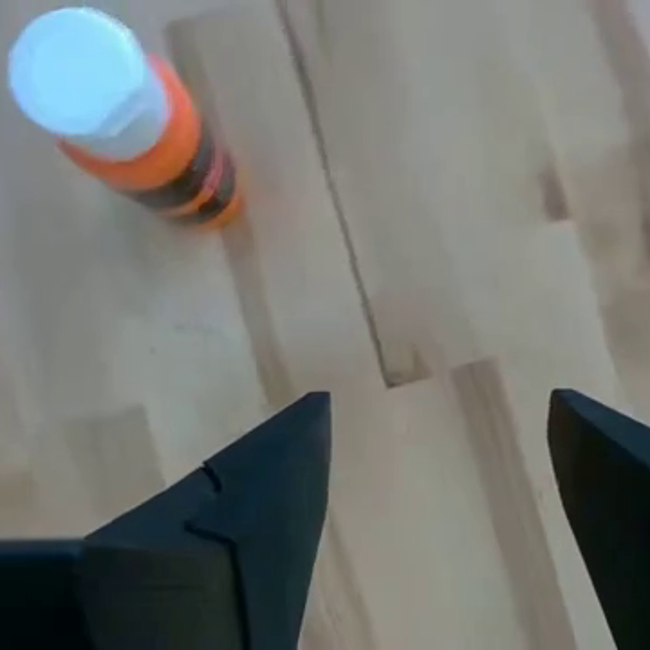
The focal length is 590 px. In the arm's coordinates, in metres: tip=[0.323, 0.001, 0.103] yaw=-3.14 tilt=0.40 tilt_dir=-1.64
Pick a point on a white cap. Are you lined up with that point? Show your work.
White cap: pixel (85, 83)
Where the gripper would land: (416, 382)
Gap right in the image ≈ -0.075 m
Gap up in the image ≈ 0.067 m
Image right, in the arm's axes = (cos(yaw), sin(yaw)) = (cos(-3.14), sin(-3.14)) = (-1.000, -0.002)
Image up, in the arm's axes = (-sin(yaw), cos(yaw)) = (0.002, -1.000)
Move = gap right · image right + gap up · image up = -0.075 · (-1.000, -0.002) + 0.067 · (0.002, -1.000) = (0.075, -0.067) m
Goal = tip + move = (0.323, 0.001) + (0.075, -0.067) = (0.398, -0.066) m
Length of the move = √(0.075² + (-0.067)²) = 0.101 m
Lined up (within 0.02 m)? 0.101 ≥ 0.02, so no
